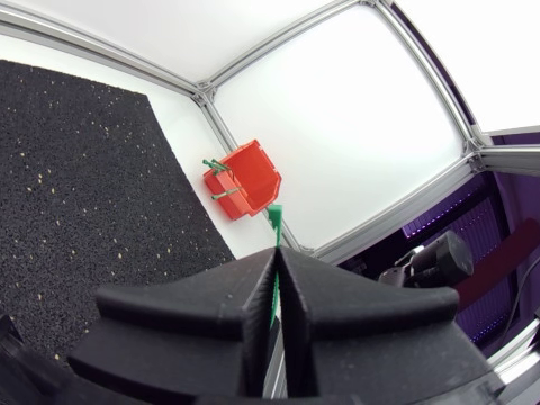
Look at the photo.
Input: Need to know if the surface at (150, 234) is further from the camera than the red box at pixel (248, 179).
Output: No
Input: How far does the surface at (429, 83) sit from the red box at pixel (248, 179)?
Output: Roughly 71.2 cm in a straight line.
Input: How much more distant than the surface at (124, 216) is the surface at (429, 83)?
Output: Depth difference is 39.6 cm.
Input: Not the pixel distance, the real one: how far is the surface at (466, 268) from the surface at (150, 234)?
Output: roughly 38.6 cm
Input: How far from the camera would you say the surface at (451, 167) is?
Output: Looks like 70.5 cm.
